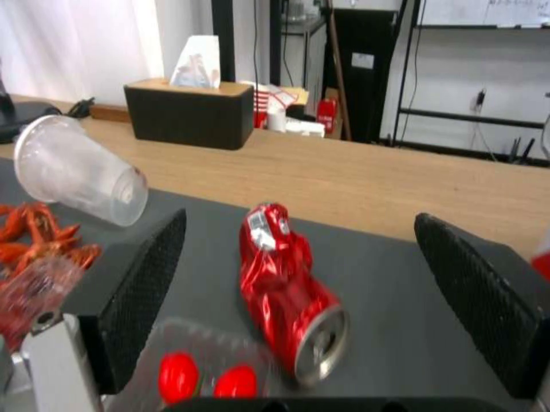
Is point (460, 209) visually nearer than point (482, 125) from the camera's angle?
Yes

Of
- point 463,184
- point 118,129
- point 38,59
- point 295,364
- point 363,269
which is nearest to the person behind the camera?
point 295,364

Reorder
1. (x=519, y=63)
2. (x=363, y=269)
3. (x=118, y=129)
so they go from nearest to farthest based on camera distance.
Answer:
(x=363, y=269) → (x=118, y=129) → (x=519, y=63)

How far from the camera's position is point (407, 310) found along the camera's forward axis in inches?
10.51

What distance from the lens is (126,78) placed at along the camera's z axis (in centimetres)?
59.9

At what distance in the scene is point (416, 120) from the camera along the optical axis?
2386mm

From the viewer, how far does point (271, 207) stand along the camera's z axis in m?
0.29

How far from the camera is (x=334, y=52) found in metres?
2.32

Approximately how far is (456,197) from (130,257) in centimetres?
46.0

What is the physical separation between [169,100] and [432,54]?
2291mm

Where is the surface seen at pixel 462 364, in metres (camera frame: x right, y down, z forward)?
(0.153, 0.099, 0.228)

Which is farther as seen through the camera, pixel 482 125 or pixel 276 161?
pixel 482 125

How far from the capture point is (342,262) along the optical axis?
313 millimetres

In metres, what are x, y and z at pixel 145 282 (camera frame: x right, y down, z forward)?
(-0.041, 0.018, 0.085)

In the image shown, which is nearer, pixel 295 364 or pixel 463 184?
pixel 295 364

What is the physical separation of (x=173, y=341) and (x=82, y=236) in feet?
0.65

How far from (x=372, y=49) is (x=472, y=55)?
2.359 feet

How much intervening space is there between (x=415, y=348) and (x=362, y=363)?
1.96 inches

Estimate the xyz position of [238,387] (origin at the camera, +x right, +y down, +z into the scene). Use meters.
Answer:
(-0.026, 0.092, 0.186)

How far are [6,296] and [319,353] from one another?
246 mm

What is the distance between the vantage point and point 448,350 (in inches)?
9.32

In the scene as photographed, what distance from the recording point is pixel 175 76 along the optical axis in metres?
0.54

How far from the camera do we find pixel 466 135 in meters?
2.31
